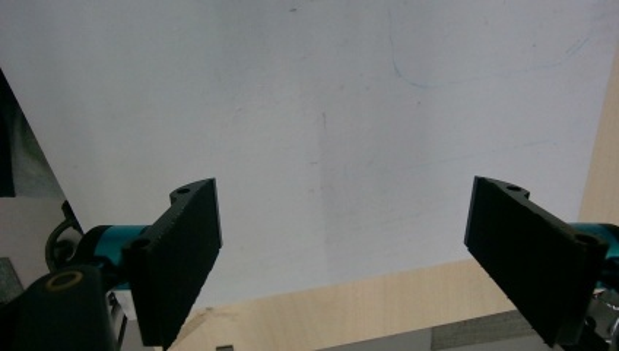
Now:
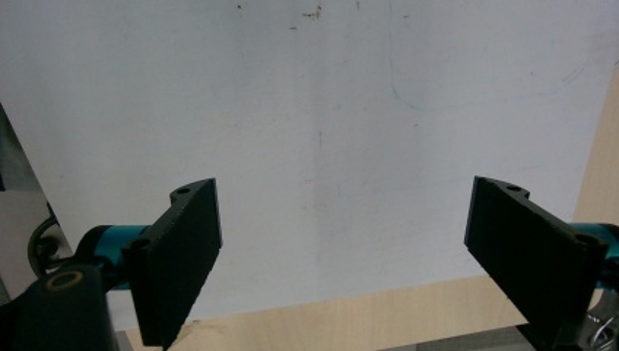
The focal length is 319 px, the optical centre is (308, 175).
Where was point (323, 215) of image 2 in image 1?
[330, 198]
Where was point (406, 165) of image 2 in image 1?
[411, 144]
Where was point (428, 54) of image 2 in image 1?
[428, 31]
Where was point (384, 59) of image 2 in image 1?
[384, 37]
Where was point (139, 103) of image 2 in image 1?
[146, 91]
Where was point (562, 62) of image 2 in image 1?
[565, 32]
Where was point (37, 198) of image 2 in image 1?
[49, 203]
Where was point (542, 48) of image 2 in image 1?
[543, 20]
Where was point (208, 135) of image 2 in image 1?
[213, 120]
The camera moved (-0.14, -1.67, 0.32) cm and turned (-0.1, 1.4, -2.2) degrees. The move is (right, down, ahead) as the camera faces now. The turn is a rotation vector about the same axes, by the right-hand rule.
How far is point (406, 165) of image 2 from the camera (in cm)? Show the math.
Match in image 1: (411, 144)
Lens distortion: small
With the camera's turn undone = (411, 144) rotated by (0.1, -1.4, 2.2) degrees = (404, 147)
Parallax in y = 147 - 165 = -18 px
Pixels from centre = 147 - 175 = -28 px
Depth = (focal length * move down - pixels from centre * move ahead) / parallax = (319 * (-1.67) - (-28) * 0.32) / (-18) = (-532.73 - (-8.96)) / (-18) = -523.77 / (-18) = 29.1 cm
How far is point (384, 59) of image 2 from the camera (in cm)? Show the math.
Match in image 1: (384, 37)
Lens distortion: small
With the camera's turn undone = (384, 37) rotated by (0.1, -1.4, 2.2) degrees = (381, 40)
Parallax in y = 40 - 59 = -19 px
Pixels from centre = 40 - 175 = -135 px
Depth = (focal length * move down - pixels from centre * move ahead) / parallax = (319 * (-1.67) - (-135) * 0.32) / (-19) = (-532.73 - (-43.2)) / (-19) = -489.53 / (-19) = 25.8 cm
